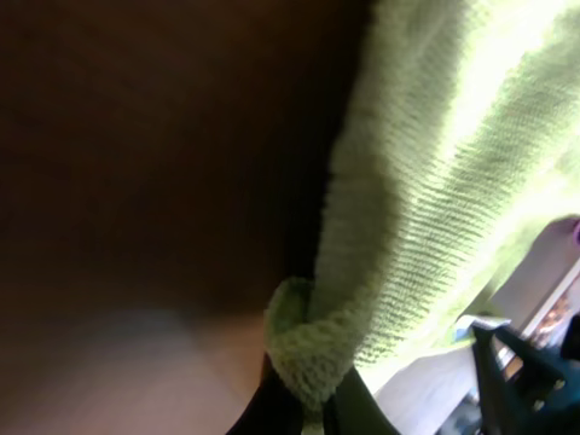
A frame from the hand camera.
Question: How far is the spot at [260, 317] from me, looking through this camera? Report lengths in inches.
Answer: ~4.0in.

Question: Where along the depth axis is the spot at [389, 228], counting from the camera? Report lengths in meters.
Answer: ~0.087m.

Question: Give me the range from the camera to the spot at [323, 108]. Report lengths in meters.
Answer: ~0.077m.

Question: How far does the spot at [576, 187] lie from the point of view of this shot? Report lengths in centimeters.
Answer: ~19.3cm.

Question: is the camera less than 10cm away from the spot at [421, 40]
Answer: Yes.

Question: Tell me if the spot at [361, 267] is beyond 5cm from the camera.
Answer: Yes.

